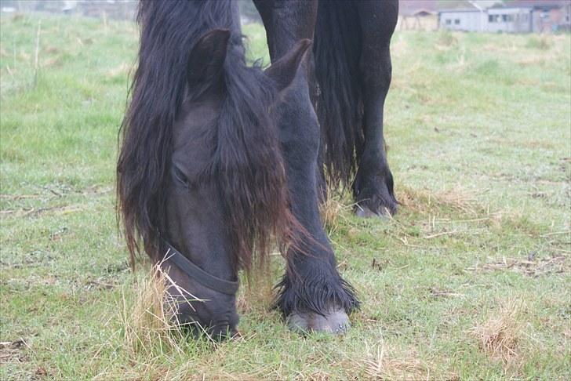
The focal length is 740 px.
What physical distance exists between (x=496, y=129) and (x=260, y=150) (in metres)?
6.11

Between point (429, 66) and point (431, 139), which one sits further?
point (429, 66)

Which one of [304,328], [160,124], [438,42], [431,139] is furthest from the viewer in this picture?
[438,42]

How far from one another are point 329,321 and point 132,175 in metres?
0.91

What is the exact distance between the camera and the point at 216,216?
2.22m

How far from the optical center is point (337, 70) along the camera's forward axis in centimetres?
417

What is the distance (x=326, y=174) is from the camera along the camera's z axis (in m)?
4.31

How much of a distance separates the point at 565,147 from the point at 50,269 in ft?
16.4

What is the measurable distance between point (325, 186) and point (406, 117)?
183 inches

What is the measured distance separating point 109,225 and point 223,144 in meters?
2.25

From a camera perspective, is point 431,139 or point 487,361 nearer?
point 487,361

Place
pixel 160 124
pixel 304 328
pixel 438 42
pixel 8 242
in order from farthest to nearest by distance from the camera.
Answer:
pixel 438 42 > pixel 8 242 > pixel 304 328 > pixel 160 124

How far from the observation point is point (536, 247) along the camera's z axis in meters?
3.90

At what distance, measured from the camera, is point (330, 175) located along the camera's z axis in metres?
4.30

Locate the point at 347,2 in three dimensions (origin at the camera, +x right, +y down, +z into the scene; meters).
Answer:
(0.35, -1.05, 4.14)

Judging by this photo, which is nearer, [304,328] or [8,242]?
[304,328]

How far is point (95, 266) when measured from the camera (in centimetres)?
350

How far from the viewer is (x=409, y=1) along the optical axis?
7246mm

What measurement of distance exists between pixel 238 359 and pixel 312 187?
825mm

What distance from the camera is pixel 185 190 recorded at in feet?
7.36

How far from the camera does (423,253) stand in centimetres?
377

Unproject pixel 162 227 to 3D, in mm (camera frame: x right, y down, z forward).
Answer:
(-395, 120, 2379)

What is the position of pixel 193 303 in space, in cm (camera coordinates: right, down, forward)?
(-28, 35, 228)
